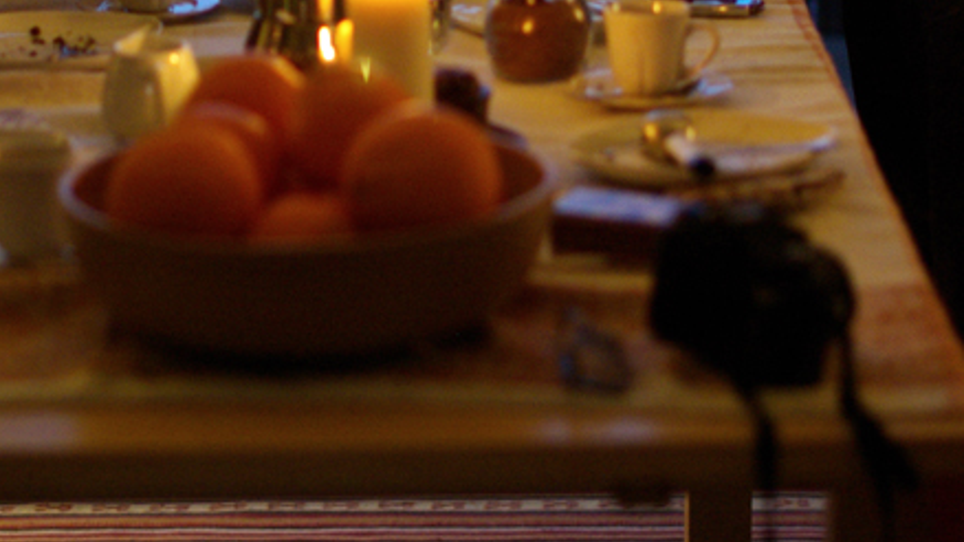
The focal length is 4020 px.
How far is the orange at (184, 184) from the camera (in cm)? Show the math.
Edges: (107, 186), (263, 186)
Real span ≈ 10.1 cm
Span in pixels = 263 − 107 = 156 px
Distance = focal length × real span ÷ span in pixels = 4020 × 10.1 ÷ 156 = 260.3 cm
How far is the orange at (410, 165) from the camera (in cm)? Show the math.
Edges: (340, 174), (501, 174)
Real span ≈ 10.5 cm
Span in pixels = 501 − 340 = 161 px
Distance = focal length × real span ÷ span in pixels = 4020 × 10.5 ÷ 161 = 262.2 cm
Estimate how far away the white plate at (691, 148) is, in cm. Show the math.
Edges: (580, 156), (834, 138)
Real span ≈ 18.4 cm
Span in pixels = √((834 − 580)² + (156 − 138)²) = 255 px
Distance = focal length × real span ÷ span in pixels = 4020 × 18.4 ÷ 255 = 290.1 cm
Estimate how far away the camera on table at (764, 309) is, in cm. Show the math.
Edges: (651, 297), (855, 297)
Real span ≈ 13.2 cm
Span in pixels = 855 − 651 = 204 px
Distance = focal length × real span ÷ span in pixels = 4020 × 13.2 ÷ 204 = 260.1 cm
